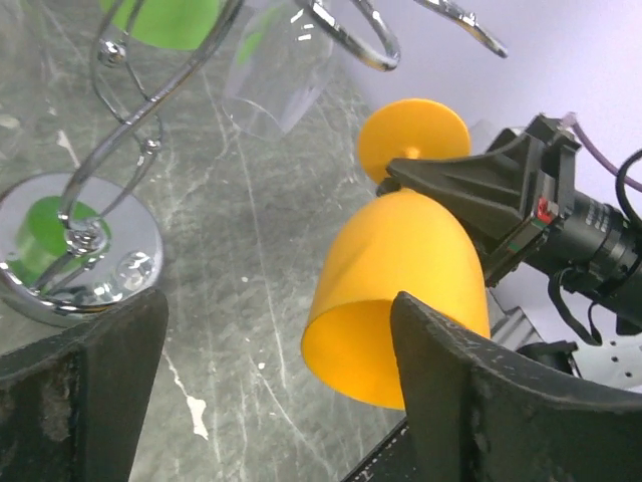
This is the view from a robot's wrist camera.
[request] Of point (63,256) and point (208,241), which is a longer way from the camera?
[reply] Point (208,241).
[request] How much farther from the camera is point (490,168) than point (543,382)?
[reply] Roughly 0.19 m.
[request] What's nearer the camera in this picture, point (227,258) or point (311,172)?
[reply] Point (227,258).
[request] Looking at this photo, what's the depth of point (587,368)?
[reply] Roughly 0.49 m.
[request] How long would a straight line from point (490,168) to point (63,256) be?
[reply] Roughly 0.32 m.
